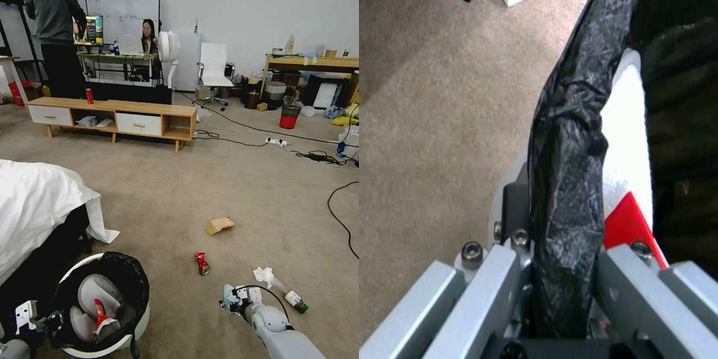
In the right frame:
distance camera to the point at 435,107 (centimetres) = 45.6
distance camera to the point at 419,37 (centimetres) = 47.7
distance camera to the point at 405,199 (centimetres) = 38.4
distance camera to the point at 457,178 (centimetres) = 44.2
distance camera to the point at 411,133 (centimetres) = 41.8
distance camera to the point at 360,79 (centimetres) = 39.5
